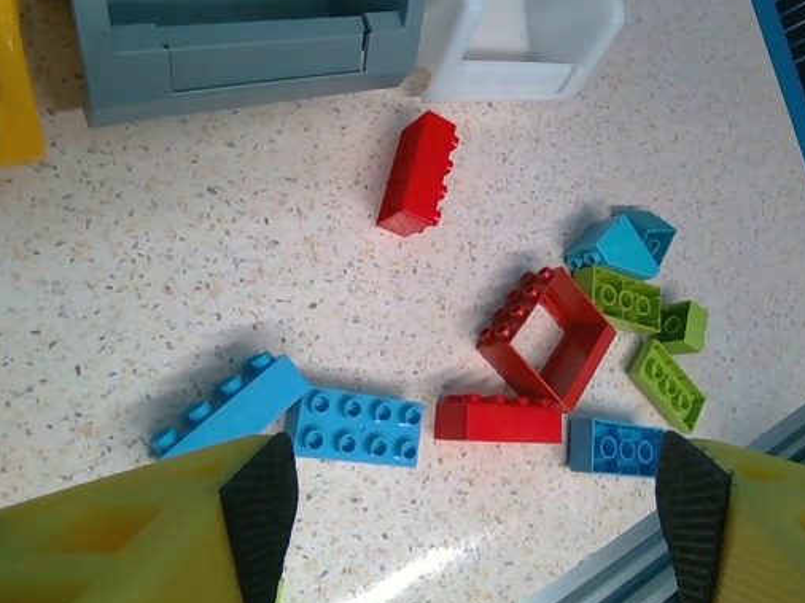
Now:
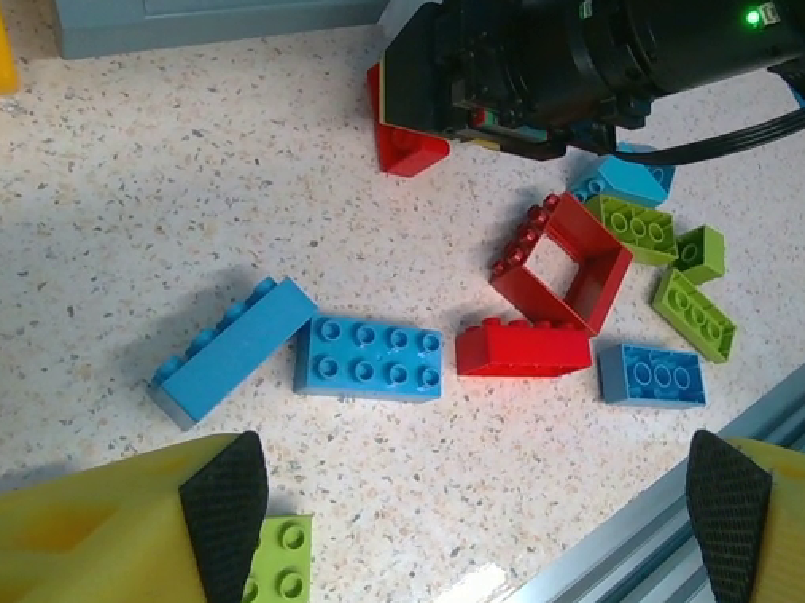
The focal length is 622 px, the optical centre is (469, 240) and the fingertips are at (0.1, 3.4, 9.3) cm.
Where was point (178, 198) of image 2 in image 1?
[188, 257]
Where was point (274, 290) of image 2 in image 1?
[270, 368]
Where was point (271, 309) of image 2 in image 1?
[265, 389]
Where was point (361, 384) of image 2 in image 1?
[343, 455]
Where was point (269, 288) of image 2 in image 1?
[265, 366]
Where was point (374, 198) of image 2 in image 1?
[375, 259]
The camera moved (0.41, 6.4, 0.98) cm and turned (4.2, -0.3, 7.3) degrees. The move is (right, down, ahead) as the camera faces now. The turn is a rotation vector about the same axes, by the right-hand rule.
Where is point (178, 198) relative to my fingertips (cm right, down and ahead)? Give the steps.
In image 1: (188, 257)
Lens distortion: small
Corrected for the turn = (188, 257) rotated by (-4.2, 0.3, -7.3) degrees = (197, 338)
Disparity in y = 338 - 198 = 140 px
Pixels from centre = 338 - 240 = 98 px
Depth = (focal length * move down - pixels from centre * move ahead) / disparity = (622 * 6.4 - 98 * 0.98) / 140 = (3980.8 - 96.04) / 140 = 3884.76 / 140 = 27.7 cm
Right of the camera = (x - centre x) * depth / focal length = (178 - 469) * 27.7 / 622 = -13.0 cm
Down from the camera = (y - centre y) * depth / focal length = (198 - 240) * 27.7 / 622 = -1.9 cm
Offset = (right, down, depth) - fingertips = (-13.0, -1.9, 27.7) - (0.1, 3.4, 9.3) = (-13.1, -5.3, 18.4) cm
Between the fingers? no
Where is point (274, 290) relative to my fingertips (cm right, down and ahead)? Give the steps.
In image 1: (270, 368)
Lens distortion: small
Corrected for the turn = (270, 368) rotated by (-4.2, 0.3, -7.3) degrees = (291, 441)
Disparity in y = 441 - 290 = 151 px
Pixels from centre = 441 - 240 = 201 px
Depth = (focal length * move down - pixels from centre * move ahead) / disparity = (622 * 6.4 - 201 * 0.98) / 151 = (3980.8 - 196.98) / 151 = 3783.82 / 151 = 25.1 cm
Right of the camera = (x - centre x) * depth / focal length = (274 - 469) * 25.1 / 622 = -7.9 cm
Down from the camera = (y - centre y) * depth / focal length = (290 - 240) * 25.1 / 622 = 2.0 cm
Offset = (right, down, depth) - fingertips = (-7.9, 2.0, 25.1) - (0.1, 3.4, 9.3) = (-8.0, -1.4, 15.8) cm
Between the fingers? no
